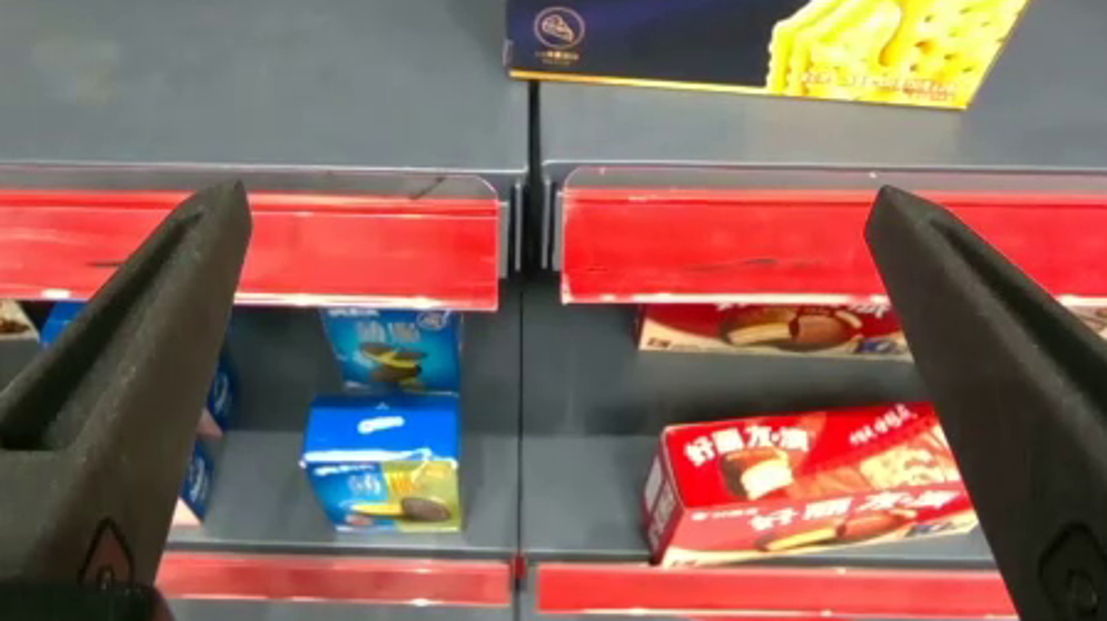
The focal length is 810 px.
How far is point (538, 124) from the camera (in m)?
0.280
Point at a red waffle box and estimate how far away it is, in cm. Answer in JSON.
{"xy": [809, 481], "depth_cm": 50.3}
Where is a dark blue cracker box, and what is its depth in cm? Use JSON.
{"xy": [398, 346], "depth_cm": 60.5}
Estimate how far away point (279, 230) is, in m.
0.263
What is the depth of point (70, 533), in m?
0.071
